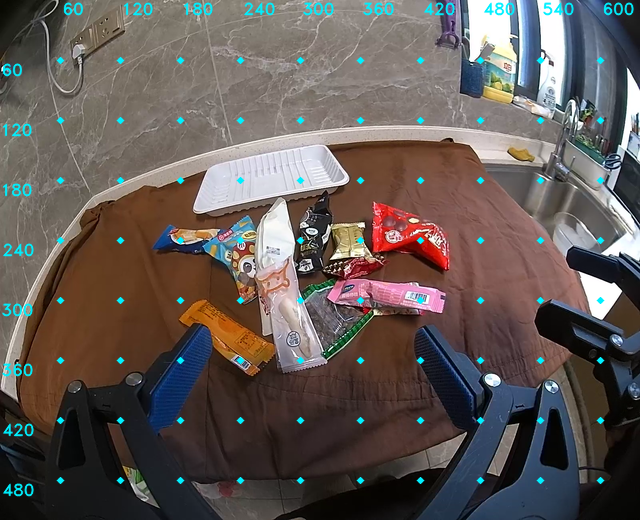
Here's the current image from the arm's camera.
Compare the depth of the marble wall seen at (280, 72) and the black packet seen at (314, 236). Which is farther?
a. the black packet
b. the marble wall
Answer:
b
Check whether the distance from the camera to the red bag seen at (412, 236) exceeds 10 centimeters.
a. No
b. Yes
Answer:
b
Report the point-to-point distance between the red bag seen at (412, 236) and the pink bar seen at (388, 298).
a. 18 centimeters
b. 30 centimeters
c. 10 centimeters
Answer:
c
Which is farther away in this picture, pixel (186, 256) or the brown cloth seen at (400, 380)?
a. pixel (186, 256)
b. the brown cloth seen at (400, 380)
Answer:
a
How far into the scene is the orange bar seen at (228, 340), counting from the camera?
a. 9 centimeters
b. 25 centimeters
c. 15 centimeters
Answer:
b
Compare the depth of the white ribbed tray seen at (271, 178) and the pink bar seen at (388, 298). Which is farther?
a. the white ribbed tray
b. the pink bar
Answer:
a
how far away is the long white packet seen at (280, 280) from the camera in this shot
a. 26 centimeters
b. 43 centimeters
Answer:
a
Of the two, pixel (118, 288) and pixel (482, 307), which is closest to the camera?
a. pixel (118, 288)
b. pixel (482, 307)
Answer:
b
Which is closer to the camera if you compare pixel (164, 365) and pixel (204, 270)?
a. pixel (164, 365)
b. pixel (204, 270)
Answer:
a
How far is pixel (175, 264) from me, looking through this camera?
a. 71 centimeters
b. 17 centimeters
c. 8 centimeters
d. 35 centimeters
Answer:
d
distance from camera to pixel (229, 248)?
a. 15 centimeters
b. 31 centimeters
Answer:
b
